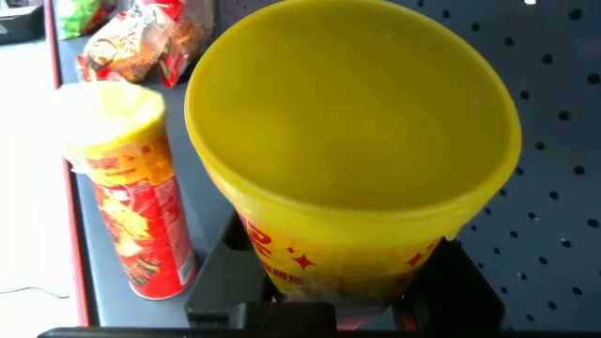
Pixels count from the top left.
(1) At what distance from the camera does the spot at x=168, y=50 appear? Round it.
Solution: Depth: 58 centimetres.
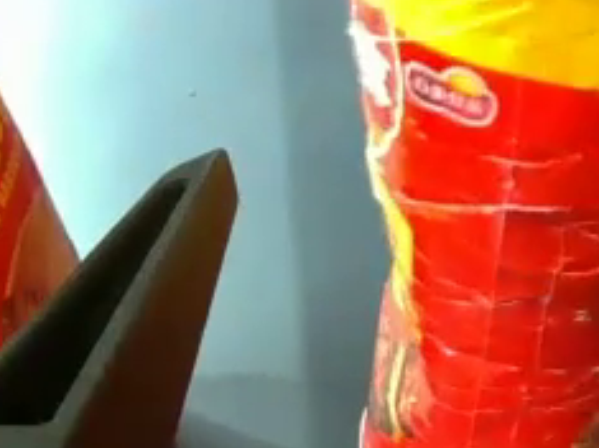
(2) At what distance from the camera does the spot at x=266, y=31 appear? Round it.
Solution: Depth: 37 centimetres.
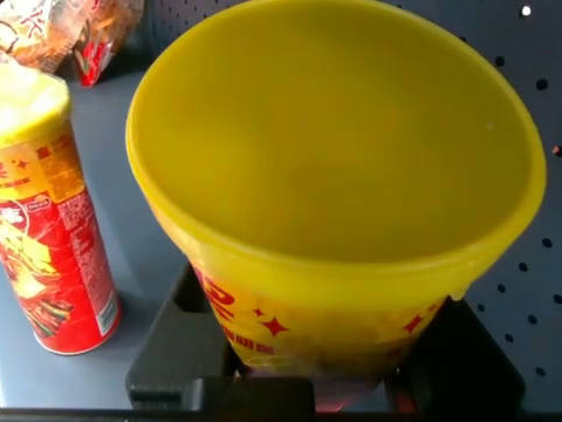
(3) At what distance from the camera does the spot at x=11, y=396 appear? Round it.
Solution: Depth: 28 centimetres.
